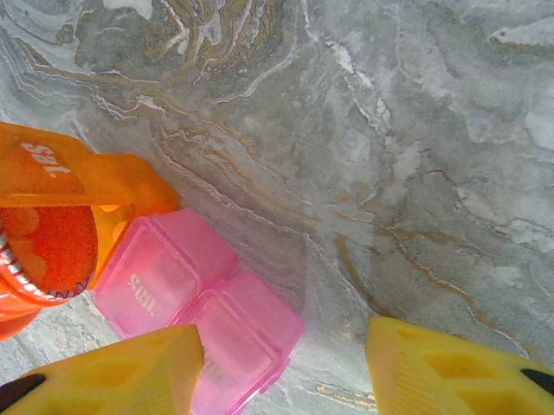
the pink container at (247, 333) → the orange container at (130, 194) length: 5.2 centimeters
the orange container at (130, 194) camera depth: 9.8 centimeters
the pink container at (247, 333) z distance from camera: 8.8 centimeters
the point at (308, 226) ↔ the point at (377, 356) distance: 3.9 centimeters
